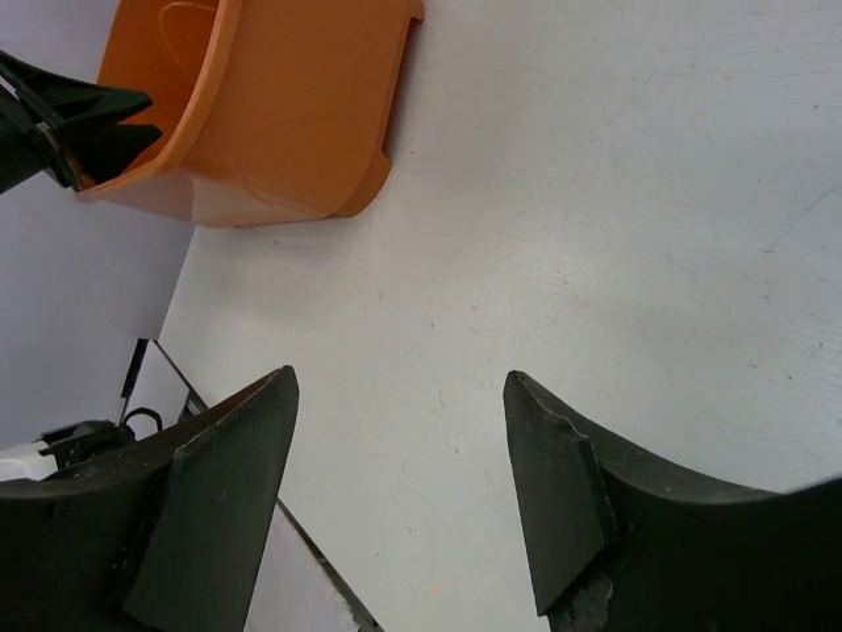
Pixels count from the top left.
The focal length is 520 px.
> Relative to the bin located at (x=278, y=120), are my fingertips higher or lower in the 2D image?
Lower.
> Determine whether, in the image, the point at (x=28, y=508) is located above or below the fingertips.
Below.
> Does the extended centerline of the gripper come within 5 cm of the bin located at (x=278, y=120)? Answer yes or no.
No.
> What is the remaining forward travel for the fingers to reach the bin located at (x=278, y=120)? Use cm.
Approx. 25.3 cm.
